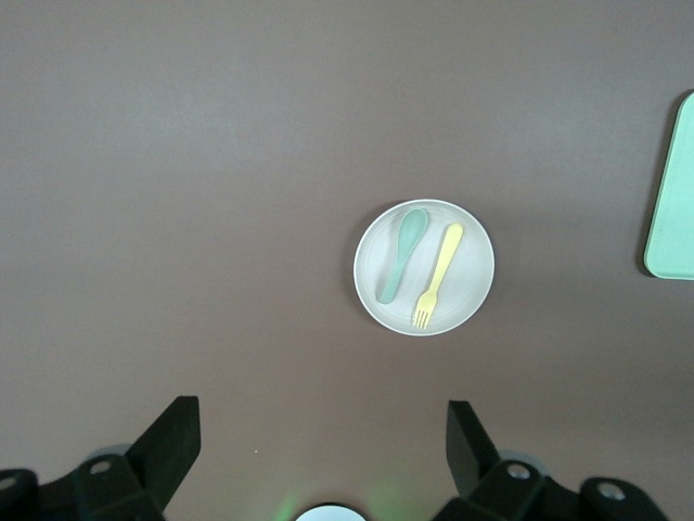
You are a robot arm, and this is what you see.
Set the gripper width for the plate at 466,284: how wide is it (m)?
about 0.201 meters

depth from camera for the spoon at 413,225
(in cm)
about 59.3 centimeters

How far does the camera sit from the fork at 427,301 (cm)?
about 62.2 centimeters

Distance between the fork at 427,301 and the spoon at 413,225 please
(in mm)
about 116 millimeters

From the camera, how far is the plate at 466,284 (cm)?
about 62.0 centimeters

